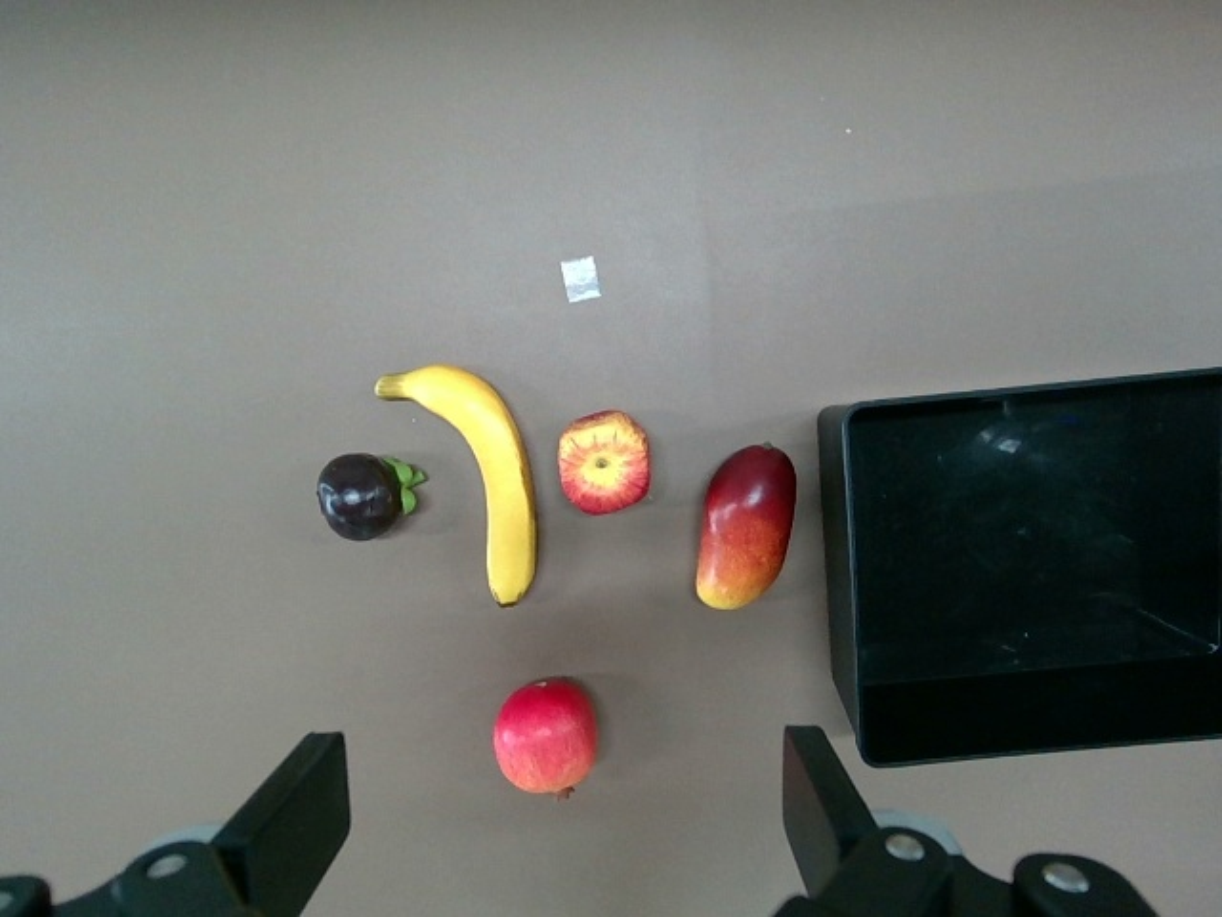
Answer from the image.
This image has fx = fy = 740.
the apple at (x=604, y=447) width - 6.0 centimeters
depth reading for the apple at (x=604, y=447) - 49.3 centimeters
